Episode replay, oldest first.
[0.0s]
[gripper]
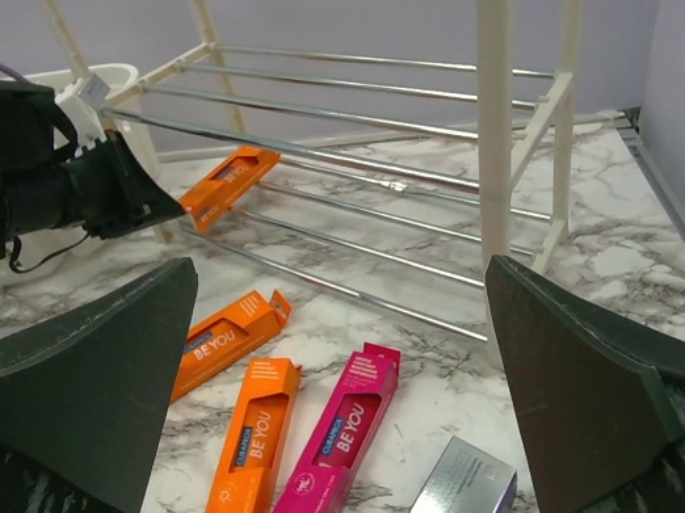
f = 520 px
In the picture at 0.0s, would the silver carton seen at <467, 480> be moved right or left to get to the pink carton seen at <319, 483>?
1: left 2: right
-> 1
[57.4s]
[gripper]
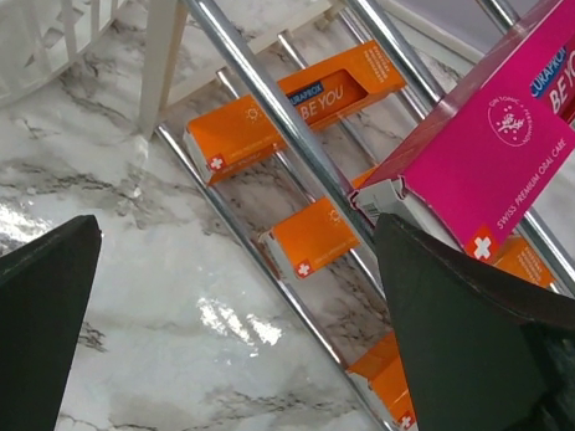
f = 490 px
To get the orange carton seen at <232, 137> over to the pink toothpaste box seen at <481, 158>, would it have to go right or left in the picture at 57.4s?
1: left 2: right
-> 2
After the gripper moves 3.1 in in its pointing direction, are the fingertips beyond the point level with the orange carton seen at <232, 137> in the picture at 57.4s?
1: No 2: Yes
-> 1
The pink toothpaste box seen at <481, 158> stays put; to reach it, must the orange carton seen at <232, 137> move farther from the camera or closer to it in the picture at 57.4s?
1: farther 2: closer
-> 2
